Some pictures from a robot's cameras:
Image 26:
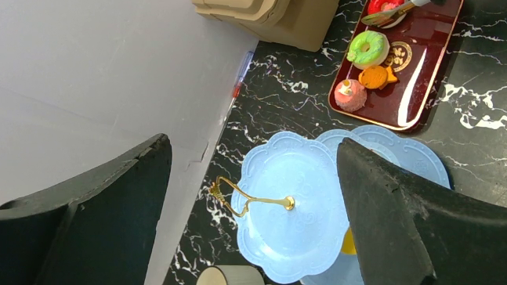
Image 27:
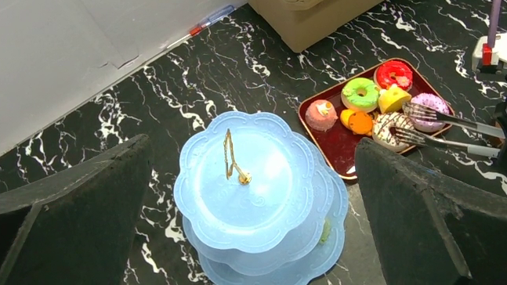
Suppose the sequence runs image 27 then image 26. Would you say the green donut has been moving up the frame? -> yes
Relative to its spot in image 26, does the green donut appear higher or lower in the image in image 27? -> lower
